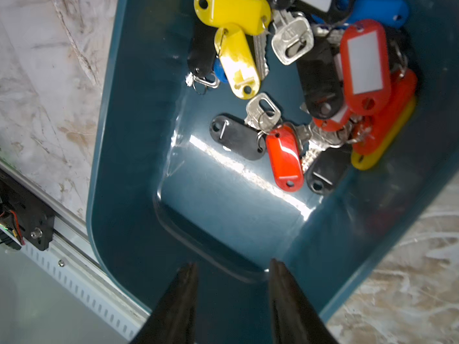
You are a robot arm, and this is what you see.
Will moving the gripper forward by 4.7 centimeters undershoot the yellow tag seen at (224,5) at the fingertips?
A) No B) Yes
B
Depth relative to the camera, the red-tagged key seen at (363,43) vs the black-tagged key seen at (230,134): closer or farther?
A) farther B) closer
B
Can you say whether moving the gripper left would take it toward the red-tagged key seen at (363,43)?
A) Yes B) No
B
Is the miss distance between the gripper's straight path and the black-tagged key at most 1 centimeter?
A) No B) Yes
A
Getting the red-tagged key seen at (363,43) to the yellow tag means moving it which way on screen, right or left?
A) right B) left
B
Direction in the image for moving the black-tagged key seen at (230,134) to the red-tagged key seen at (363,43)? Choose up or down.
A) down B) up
B
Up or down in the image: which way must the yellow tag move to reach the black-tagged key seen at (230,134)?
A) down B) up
A
